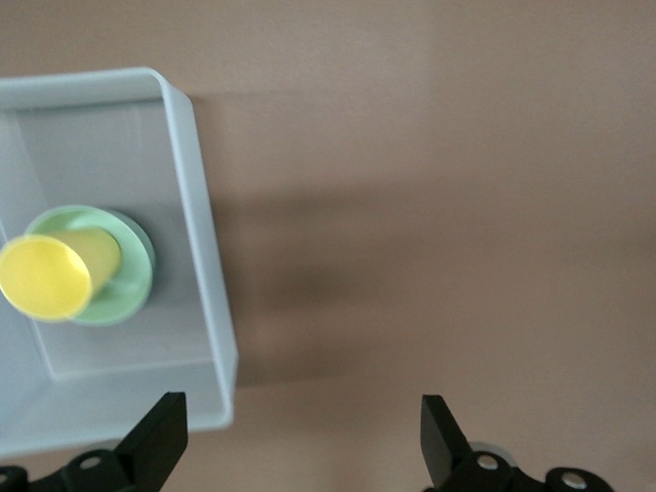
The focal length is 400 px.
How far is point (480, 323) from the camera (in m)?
0.491
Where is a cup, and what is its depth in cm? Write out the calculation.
Pixel: (53, 272)
Opposite edges: (56, 231), (65, 319)
Span in pixels = sqrt((65 - 56)^2 + (319 - 231)^2) = 88 px
Real span ≈ 7.1 cm
Distance = focal length * real span / span in pixels = 400 * 7.1 / 88 = 32.3 cm
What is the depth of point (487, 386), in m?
0.521
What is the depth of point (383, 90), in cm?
39.8
